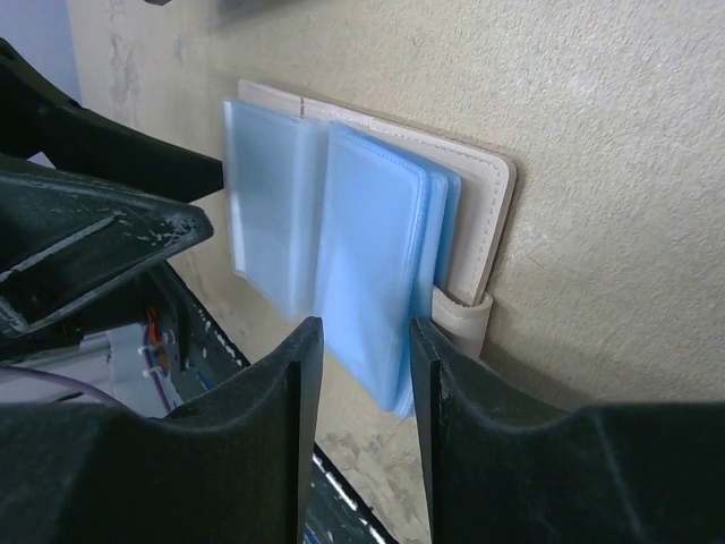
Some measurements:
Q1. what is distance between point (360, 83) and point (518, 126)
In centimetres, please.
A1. 6.7 centimetres

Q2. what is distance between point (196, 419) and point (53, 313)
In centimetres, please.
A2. 14.5 centimetres

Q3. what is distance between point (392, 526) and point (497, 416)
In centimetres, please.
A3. 17.1 centimetres

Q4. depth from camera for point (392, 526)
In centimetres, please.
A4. 21.0 centimetres

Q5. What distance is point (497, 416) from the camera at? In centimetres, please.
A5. 6.8 centimetres

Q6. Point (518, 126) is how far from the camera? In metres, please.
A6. 0.119 metres

